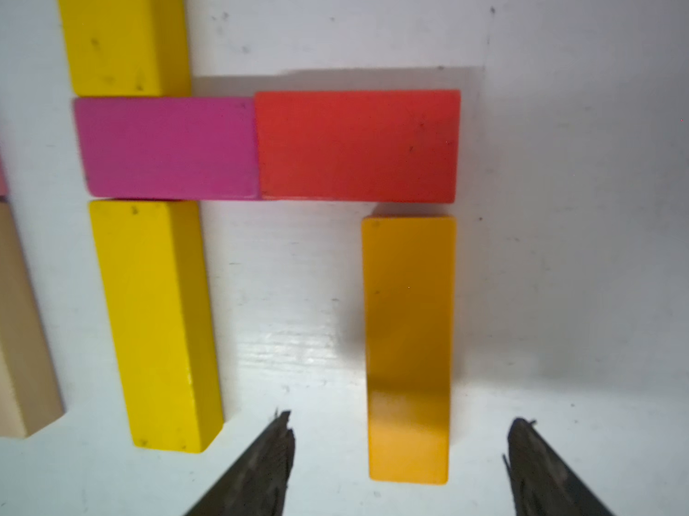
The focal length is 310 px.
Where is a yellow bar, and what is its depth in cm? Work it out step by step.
Location: (147, 235)
Endpoints: (143, 201), (172, 449)
Size in the image = √((172 - 143)² + (449 - 201)²) = 250 px
True size ≈ 8.9 cm
Distance = focal length · true size / size in the image = 310 · 8.9 / 250 = 11.0 cm
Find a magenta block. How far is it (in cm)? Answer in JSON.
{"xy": [162, 149], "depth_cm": 9.9}
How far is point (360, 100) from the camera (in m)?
0.089
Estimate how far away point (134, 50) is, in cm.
9.3
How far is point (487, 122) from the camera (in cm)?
9.9
